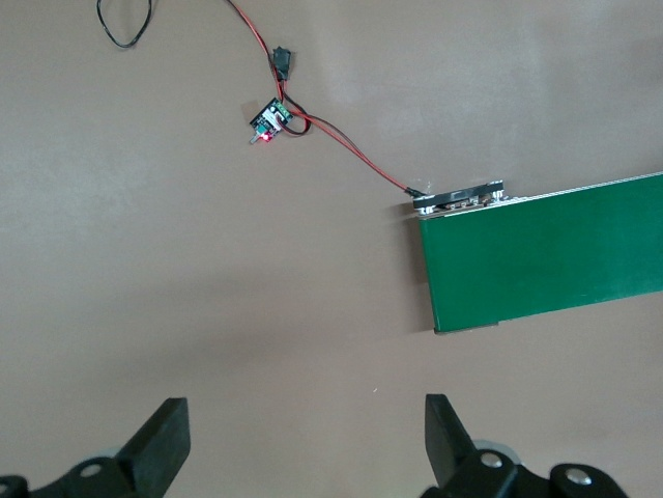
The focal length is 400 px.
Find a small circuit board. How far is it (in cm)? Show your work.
Location: (267, 123)
Opposite edges: (250, 140), (284, 107)
Size in pixels = sqrt((284 - 250)^2 + (140 - 107)^2) = 47 px
True size ≈ 6.4 cm
Distance from the camera = focal length * true size / size in pixels = 400 * 6.4 / 47 = 54.5 cm
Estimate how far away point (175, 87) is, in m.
0.534
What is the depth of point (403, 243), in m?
0.571
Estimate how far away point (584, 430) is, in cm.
62.0
